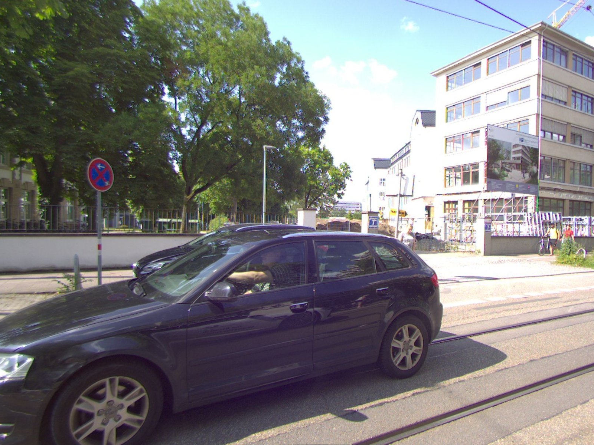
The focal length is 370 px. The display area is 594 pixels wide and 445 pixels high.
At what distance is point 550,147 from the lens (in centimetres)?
3699

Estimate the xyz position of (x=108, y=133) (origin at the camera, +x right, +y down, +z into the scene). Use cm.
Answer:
(-853, -389, 1725)

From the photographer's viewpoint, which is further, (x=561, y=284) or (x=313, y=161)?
(x=313, y=161)

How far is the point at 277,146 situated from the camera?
19998 mm

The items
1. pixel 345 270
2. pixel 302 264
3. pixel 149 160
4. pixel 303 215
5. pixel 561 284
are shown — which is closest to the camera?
pixel 302 264

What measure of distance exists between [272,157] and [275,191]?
9.75ft

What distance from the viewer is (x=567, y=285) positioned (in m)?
9.04

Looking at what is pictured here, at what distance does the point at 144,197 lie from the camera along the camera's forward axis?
18581 millimetres

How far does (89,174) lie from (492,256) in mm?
16357

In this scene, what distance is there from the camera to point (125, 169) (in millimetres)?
18973

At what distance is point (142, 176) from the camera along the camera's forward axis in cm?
1894

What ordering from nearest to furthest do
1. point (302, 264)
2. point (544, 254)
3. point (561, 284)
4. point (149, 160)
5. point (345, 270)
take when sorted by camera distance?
point (302, 264), point (345, 270), point (561, 284), point (149, 160), point (544, 254)

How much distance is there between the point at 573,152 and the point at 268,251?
47999 mm

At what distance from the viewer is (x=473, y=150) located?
41.8 metres

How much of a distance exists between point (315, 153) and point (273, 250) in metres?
41.7

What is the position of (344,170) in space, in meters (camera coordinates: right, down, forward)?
(5.87, -6.14, 44.87)

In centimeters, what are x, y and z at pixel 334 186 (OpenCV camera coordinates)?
(443, -403, 4256)

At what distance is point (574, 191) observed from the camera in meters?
39.4

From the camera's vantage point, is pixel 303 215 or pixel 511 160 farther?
pixel 511 160

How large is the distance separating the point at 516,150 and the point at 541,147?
20.1 meters

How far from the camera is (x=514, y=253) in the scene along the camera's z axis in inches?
722

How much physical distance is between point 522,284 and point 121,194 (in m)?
19.3

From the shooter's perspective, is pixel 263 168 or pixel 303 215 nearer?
pixel 303 215
